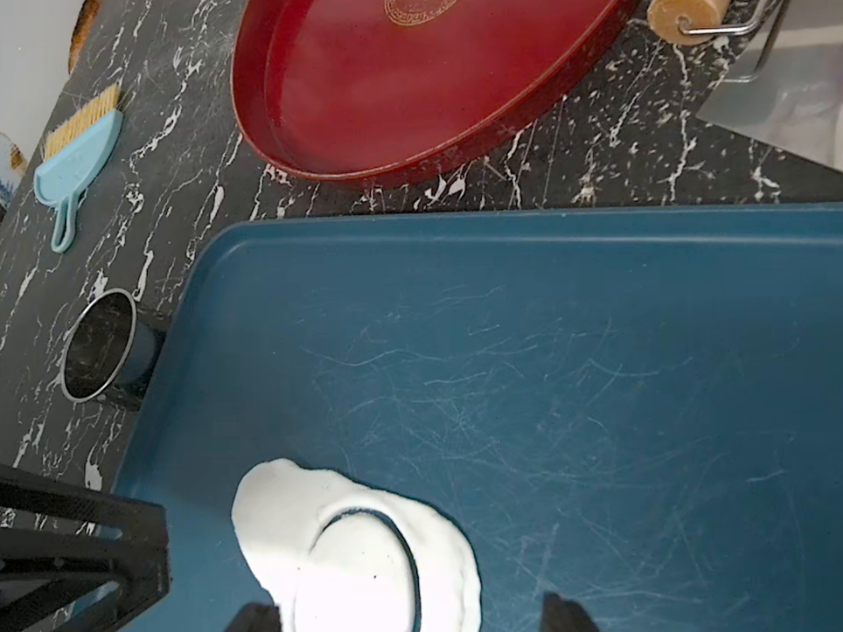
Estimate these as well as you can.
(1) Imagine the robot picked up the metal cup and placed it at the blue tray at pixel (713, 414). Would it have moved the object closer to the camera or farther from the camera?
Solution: Closer
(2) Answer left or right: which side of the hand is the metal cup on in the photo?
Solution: Left
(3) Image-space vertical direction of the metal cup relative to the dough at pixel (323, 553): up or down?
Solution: Up
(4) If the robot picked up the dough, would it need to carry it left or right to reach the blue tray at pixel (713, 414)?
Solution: Right
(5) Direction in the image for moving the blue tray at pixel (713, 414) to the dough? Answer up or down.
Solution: Down
